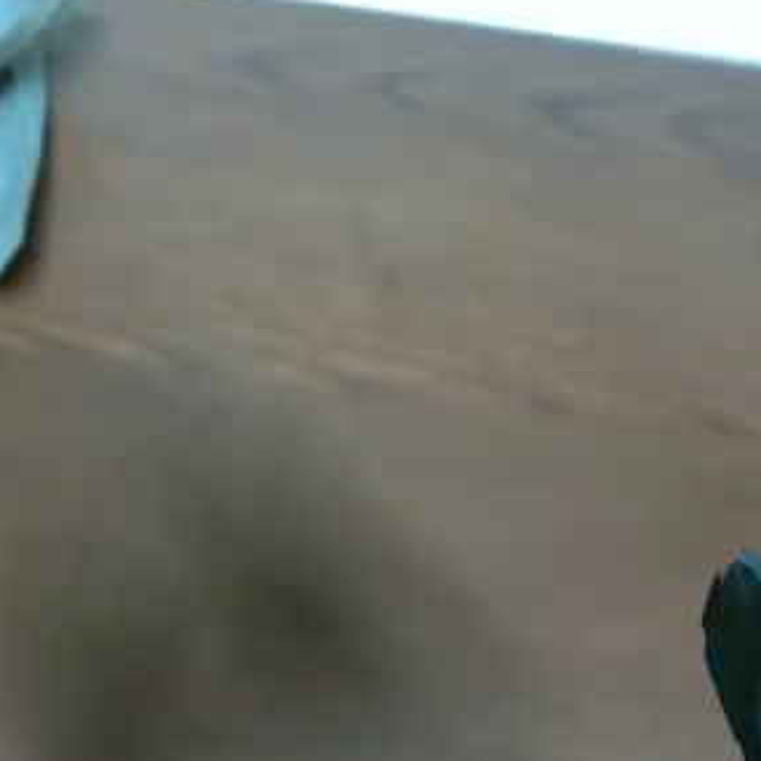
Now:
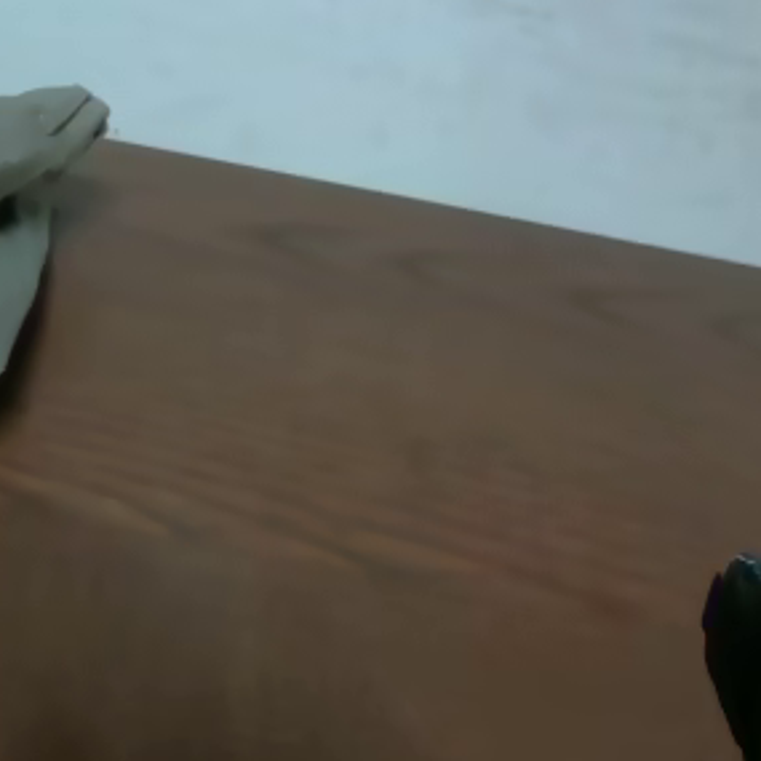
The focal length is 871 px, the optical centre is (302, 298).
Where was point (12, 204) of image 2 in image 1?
[7, 68]
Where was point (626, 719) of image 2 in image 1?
[550, 493]
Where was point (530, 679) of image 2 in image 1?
[474, 466]
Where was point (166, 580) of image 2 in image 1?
[178, 405]
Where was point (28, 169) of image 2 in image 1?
[17, 37]
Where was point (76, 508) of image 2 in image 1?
[98, 349]
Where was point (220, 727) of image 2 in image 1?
[226, 517]
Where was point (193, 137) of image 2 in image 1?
out of view
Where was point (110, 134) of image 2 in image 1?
out of view
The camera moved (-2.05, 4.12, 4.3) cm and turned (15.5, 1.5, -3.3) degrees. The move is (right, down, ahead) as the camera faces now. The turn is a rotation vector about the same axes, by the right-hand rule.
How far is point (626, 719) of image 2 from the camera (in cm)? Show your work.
In image 1: (550, 493)
Lens distortion: small
Corrected for the turn = (550, 493) rotated by (-15.5, -1.5, 3.3) degrees = (531, 776)
Disparity in x = 531 − 626 = -95 px
Pixels from centre = 531 − 302 = 229 px
Depth = (focal length × move right − pixels from centre × move ahead) / disparity = (871 × (-2.05) − 229 × 4.3) / (-95) = (-1785.55 − 984.7) / (-95) = -2770.25 / (-95) = 29.2 cm
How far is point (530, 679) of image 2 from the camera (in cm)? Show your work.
In image 1: (474, 466)
Lens distortion: small
Corrected for the turn = (474, 466) rotated by (-15.5, -1.5, 3.3) degrees = (448, 739)
Disparity in x = 448 − 530 = -82 px
Pixels from centre = 448 − 302 = 146 px
Depth = (focal length × move right − pixels from centre × move ahead) / disparity = (871 × (-2.05) − 146 × 4.3) / (-82) = (-1785.55 − 627.8) / (-82) = -2413.35 / (-82) = 29.4 cm
